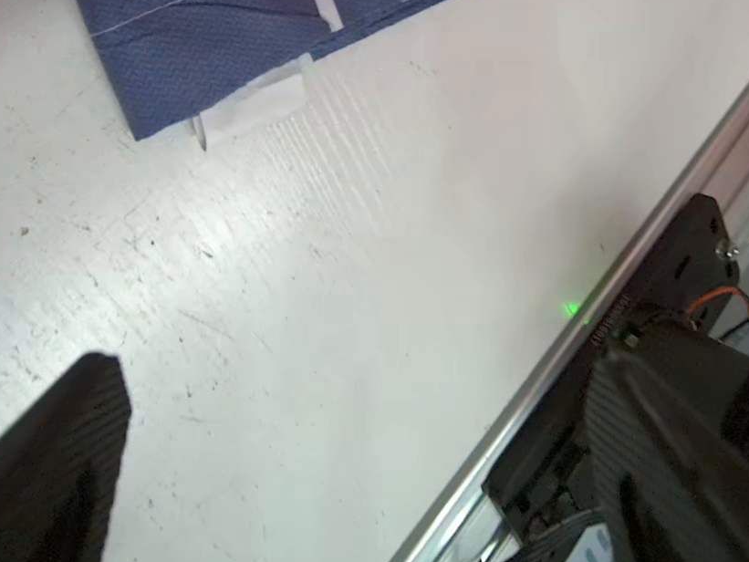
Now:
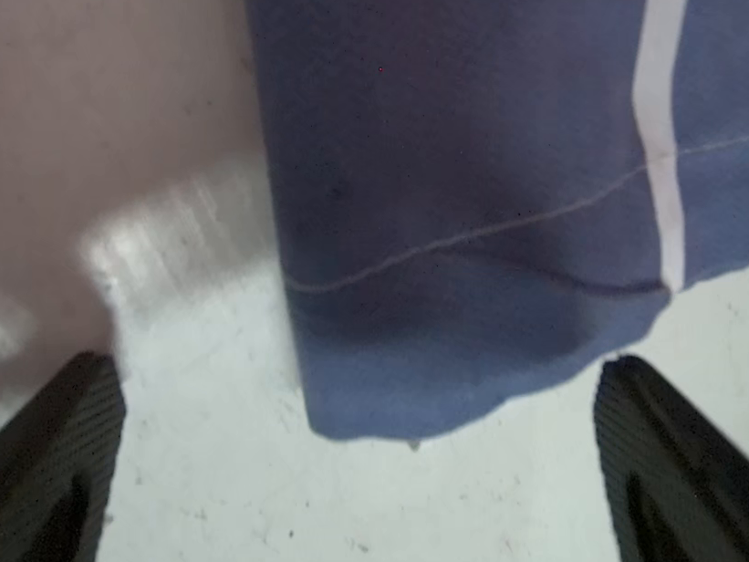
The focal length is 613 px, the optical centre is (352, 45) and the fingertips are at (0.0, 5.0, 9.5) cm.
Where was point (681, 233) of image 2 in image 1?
out of view
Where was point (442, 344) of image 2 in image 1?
[187, 53]
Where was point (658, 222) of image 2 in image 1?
out of view
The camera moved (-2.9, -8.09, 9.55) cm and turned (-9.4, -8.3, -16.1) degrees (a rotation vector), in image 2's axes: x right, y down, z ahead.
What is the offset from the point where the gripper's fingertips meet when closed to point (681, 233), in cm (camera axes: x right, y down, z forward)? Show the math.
Match in image 1: out of view, so can't triangulate
Estimated depth ≈ 11.3 cm
Right of the camera ≈ 6.1 cm
Down from the camera ≈ 3.2 cm
From the fingertips = (right, down, depth) - fingertips = (6.1, 3.2, 11.3) - (0.0, 5.0, 9.5) = (6.1, -1.8, 1.8) cm
Between the fingers? no
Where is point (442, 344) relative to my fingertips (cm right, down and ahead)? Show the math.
Match in image 1: (187, 53)
Lens distortion: small
With the camera's turn undone = (187, 53) rotated by (9.4, 8.3, 16.1) degrees = (295, -80)
Parallax in y = -80 - 344 = -424 px
Pixels from centre = -80 - 45 = -125 px
Depth = (focal length × move down - pixels from centre × move ahead) / parallax = (613 × (-8.09) - (-125) × 9.55) / (-424) = (-4959.17 - (-1193.75)) / (-424) = -3765.42 / (-424) = 8.9 cm
Right of the camera ≈ 1.3 cm
Down from the camera ≈ 4.1 cm
From the fingertips = (right, down, depth) - fingertips = (1.3, 4.1, 8.9) - (0.0, 5.0, 9.5) = (1.3, -0.9, -0.6) cm
Between the fingers? maybe
